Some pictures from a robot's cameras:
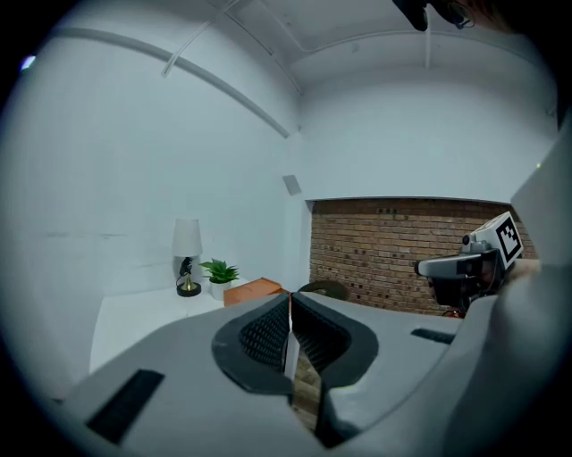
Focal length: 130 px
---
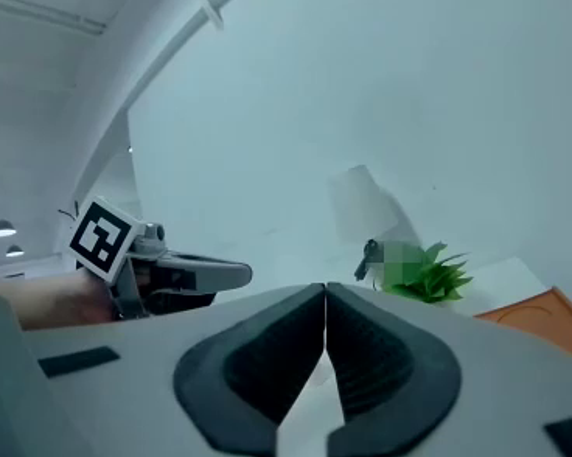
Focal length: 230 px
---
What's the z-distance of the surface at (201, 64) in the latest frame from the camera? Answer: About 92.7 centimetres.
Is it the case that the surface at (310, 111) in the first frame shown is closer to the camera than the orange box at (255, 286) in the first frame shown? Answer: No.
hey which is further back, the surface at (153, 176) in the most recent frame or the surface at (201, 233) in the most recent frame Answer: The surface at (153, 176) in the most recent frame sits farther back.
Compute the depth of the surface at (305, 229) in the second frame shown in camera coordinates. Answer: 80.0 centimetres, roughly.
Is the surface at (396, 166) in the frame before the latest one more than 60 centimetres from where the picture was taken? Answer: Yes.
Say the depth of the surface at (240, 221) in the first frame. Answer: Around 96.6 centimetres.
